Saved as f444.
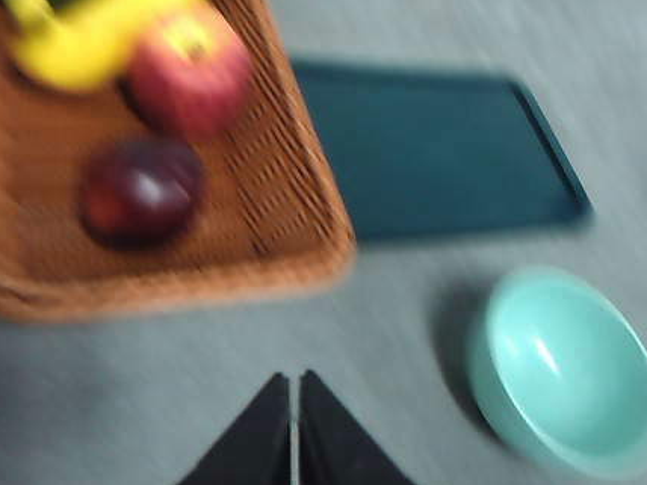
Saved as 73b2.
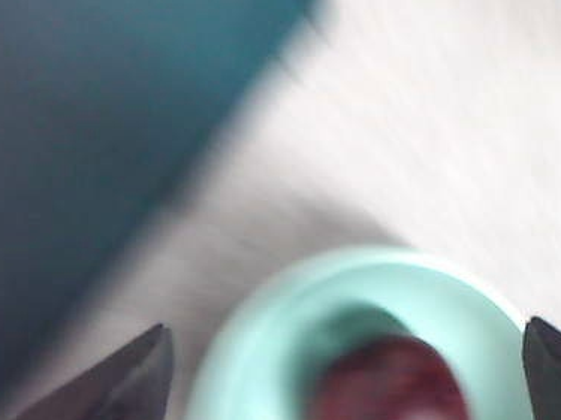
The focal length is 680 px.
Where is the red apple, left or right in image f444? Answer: left
